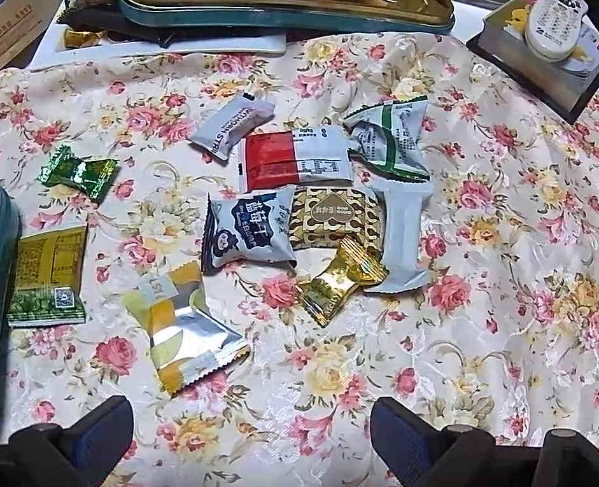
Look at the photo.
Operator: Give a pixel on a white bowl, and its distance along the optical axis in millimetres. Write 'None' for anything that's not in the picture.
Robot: None
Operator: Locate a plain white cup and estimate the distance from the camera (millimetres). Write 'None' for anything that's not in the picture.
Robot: None
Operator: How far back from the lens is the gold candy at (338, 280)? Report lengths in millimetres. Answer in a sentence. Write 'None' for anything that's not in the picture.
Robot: The depth of the gold candy at (338, 280) is 280 millimetres.
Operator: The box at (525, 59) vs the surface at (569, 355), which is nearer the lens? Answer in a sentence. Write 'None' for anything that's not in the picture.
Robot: Comparing the box at (525, 59) and the surface at (569, 355), the smaller distance from the camera belongs to the surface at (569, 355).
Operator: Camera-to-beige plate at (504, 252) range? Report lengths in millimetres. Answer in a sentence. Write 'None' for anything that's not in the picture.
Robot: None
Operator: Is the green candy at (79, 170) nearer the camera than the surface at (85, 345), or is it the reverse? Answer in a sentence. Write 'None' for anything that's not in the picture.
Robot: Comparing how far the green candy at (79, 170) and the surface at (85, 345) are from the camera, the nearer is the surface at (85, 345).
